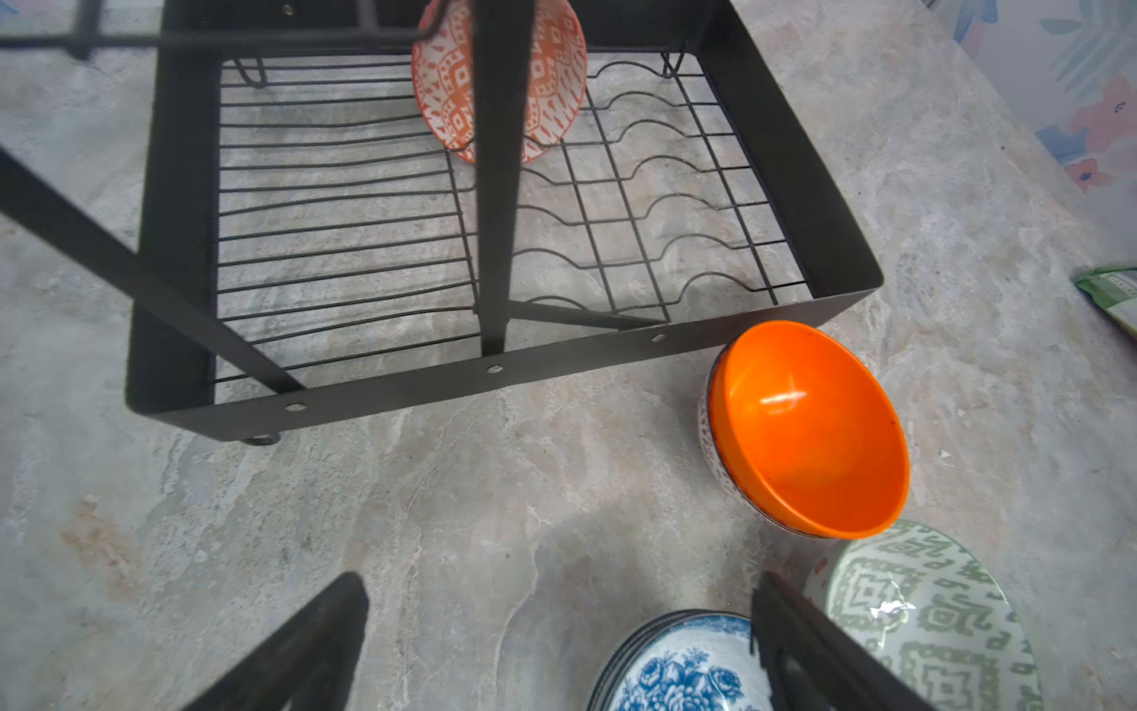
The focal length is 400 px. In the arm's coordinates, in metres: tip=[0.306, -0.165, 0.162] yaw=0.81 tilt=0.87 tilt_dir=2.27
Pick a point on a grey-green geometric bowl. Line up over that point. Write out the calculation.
Grey-green geometric bowl: pixel (922, 615)
Spot straight below the gripper: (519, 565)
Offset right in the picture ≈ 0.241 m
Offset up in the picture ≈ -0.028 m
Picture right, in the arm's axes = (cos(yaw), sin(yaw)) = (cos(0.81), sin(0.81)) = (0.689, 0.724)
Picture up, in the arm's axes = (-sin(yaw), cos(yaw)) = (-0.724, 0.689)
Move = offset right × picture right + offset up × picture up = 0.241 × (0.689, 0.724) + (-0.028) × (-0.724, 0.689) = (0.186, 0.155) m
Target = tip + move = (0.306, -0.165) + (0.186, 0.155) = (0.492, -0.010) m
Length of the move = √(0.186² + 0.155²) = 0.242 m
Lined up already (within 0.02 m)? 0.242 ≥ 0.02, so no
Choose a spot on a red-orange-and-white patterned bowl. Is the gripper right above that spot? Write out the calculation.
Red-orange-and-white patterned bowl: pixel (554, 80)
Spot straight below the gripper: (519, 565)
Offset right in the picture ≈ 0.011 m
Offset up in the picture ≈ 0.307 m
Picture right, in the arm's axes = (cos(yaw), sin(yaw)) = (cos(0.81), sin(0.81)) = (0.689, 0.724)
Picture up, in the arm's axes = (-sin(yaw), cos(yaw)) = (-0.724, 0.689)
Move = offset right × picture right + offset up × picture up = 0.011 × (0.689, 0.724) + 0.307 × (-0.724, 0.689) = (-0.215, 0.219) m
Target = tip + move = (0.306, -0.165) + (-0.215, 0.219) = (0.091, 0.054) m
Length of the move = √((-0.215)² + 0.219²) = 0.307 m
Lined up (within 0.02 m)? 0.307 ≥ 0.02, so no
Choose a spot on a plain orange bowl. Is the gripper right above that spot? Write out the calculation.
Plain orange bowl: pixel (806, 431)
Spot straight below the gripper: (519, 565)
Offset right in the picture ≈ 0.177 m
Offset up in the picture ≈ 0.071 m
Picture right, in the arm's axes = (cos(yaw), sin(yaw)) = (cos(0.81), sin(0.81)) = (0.689, 0.724)
Picture up, in the arm's axes = (-sin(yaw), cos(yaw)) = (-0.724, 0.689)
Move = offset right × picture right + offset up × picture up = 0.177 × (0.689, 0.724) + 0.071 × (-0.724, 0.689) = (0.071, 0.177) m
Target = tip + move = (0.306, -0.165) + (0.071, 0.177) = (0.377, 0.012) m
Length of the move = √(0.071² + 0.177²) = 0.191 m
Lined up (within 0.02 m)? 0.191 ≥ 0.02, so no
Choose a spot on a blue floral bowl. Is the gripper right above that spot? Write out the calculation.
Blue floral bowl: pixel (677, 671)
Spot straight below the gripper: (519, 565)
Offset right in the picture ≈ 0.077 m
Offset up in the picture ≈ -0.044 m
Picture right, in the arm's axes = (cos(yaw), sin(yaw)) = (cos(0.81), sin(0.81)) = (0.689, 0.724)
Picture up, in the arm's axes = (-sin(yaw), cos(yaw)) = (-0.724, 0.689)
Move = offset right × picture right + offset up × picture up = 0.077 × (0.689, 0.724) + (-0.044) × (-0.724, 0.689) = (0.085, 0.025) m
Target = tip + move = (0.306, -0.165) + (0.085, 0.025) = (0.391, -0.140) m
Length of the move = √(0.085² + 0.025²) = 0.089 m
Lined up (within 0.02 m)? 0.089 ≥ 0.02, so no
